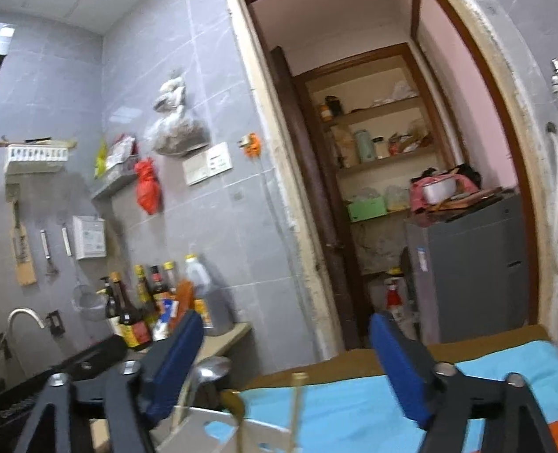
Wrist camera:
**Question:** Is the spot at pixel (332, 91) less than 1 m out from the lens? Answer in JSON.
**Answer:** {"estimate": false}

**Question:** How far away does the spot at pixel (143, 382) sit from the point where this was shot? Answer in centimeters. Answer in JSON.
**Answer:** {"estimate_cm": 7}

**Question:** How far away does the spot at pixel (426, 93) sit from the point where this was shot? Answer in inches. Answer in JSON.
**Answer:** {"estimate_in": 60}

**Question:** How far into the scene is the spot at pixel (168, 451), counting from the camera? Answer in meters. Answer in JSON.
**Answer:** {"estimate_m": 0.16}

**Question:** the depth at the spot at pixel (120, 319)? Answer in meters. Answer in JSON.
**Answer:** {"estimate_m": 0.74}

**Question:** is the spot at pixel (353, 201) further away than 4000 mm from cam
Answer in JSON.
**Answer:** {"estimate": false}

